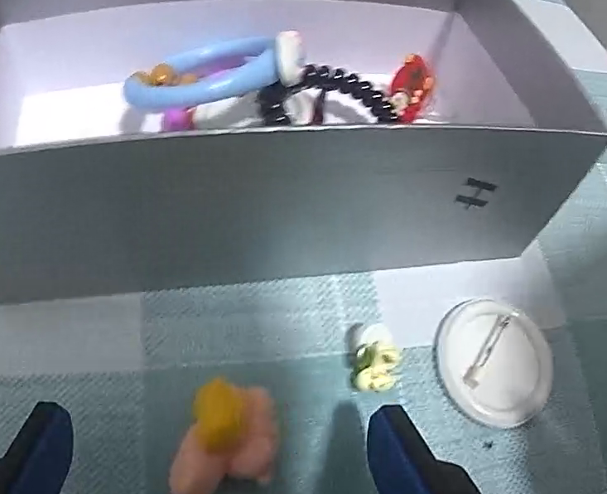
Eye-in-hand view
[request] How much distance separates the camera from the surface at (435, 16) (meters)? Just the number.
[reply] 0.191
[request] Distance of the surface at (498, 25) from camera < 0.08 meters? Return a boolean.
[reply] false
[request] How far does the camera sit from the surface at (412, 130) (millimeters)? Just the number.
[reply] 107
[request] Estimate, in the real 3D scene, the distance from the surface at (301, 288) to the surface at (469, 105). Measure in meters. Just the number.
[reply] 0.105
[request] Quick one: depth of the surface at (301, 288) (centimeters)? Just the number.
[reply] 15.2
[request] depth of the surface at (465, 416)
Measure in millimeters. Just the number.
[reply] 139
